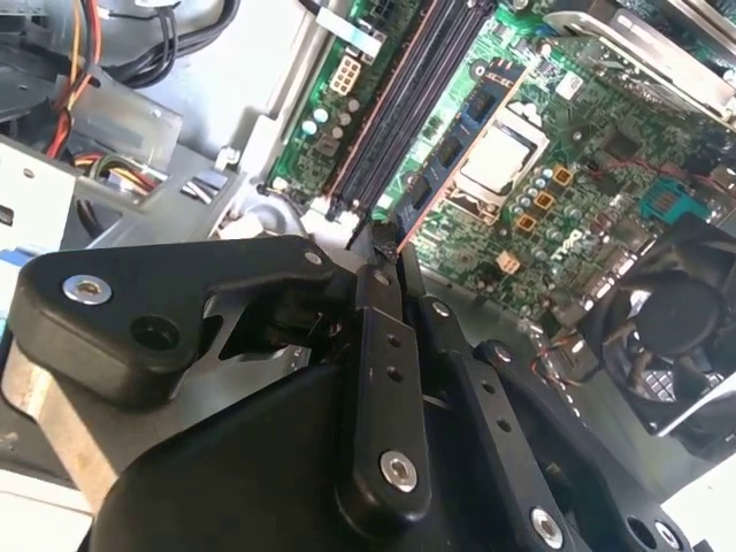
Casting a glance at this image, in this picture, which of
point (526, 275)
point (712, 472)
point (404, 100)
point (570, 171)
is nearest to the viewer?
point (712, 472)

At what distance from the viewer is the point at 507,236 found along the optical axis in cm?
31.6

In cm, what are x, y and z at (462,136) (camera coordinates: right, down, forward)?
(3.0, -4.4, 14.3)

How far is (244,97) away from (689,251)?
27.3 cm

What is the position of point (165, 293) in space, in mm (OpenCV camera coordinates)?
(-34, 3, 77)

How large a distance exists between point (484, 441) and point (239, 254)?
0.202ft

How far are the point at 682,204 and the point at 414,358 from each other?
273 millimetres

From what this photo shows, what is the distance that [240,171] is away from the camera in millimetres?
293

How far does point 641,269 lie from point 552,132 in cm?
9.8

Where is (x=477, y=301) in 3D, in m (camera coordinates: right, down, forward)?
(0.084, 0.020, 0.345)

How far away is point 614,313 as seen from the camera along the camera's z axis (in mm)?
271

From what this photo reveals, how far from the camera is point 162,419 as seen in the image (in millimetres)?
69

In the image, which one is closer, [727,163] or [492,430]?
[492,430]

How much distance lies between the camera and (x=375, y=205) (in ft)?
0.972

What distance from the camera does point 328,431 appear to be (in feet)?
0.240

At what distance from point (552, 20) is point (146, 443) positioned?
0.827ft

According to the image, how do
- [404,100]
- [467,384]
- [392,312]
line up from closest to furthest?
[467,384] → [392,312] → [404,100]

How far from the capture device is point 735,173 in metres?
0.267

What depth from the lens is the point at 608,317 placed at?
273 mm

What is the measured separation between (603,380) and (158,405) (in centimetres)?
28.6

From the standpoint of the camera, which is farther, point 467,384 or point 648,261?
point 648,261

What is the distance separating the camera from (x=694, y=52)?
262 mm

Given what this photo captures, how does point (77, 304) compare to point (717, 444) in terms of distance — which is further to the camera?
point (717, 444)
